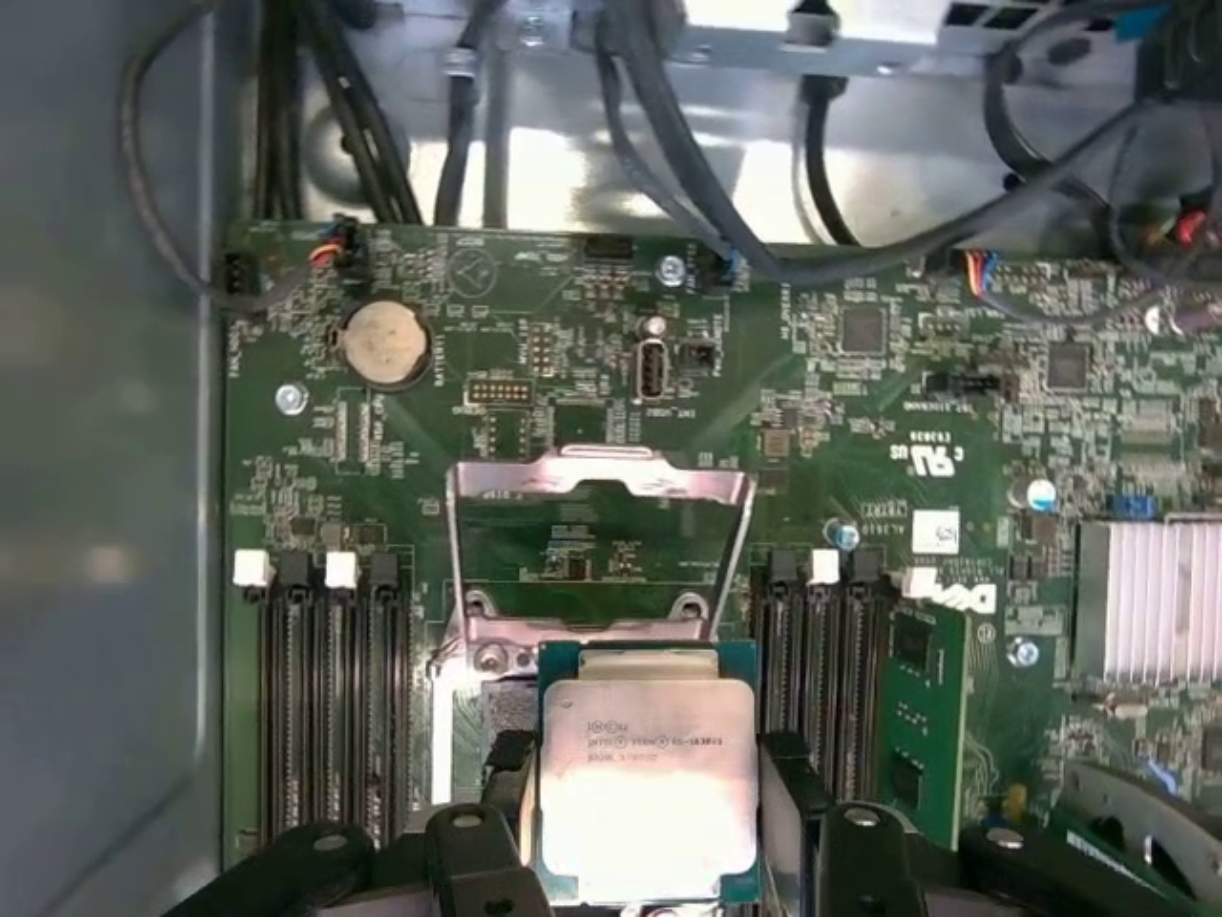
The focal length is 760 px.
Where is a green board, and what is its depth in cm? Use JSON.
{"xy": [812, 392], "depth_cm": 19.9}
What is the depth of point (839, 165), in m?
0.210
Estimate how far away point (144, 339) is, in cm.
15.4
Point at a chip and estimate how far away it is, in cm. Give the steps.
Position in the image: (1066, 358)
Edges: (1068, 342), (1068, 390)
Size in the image = 390 - 342 = 48 px
Real size: about 1.3 cm
Distance from the camera = focal length * real size / size in the image = 760 * 1.3 / 48 = 20.6 cm
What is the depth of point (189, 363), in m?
0.175
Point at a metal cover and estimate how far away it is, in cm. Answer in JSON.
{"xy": [646, 772], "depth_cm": 14.9}
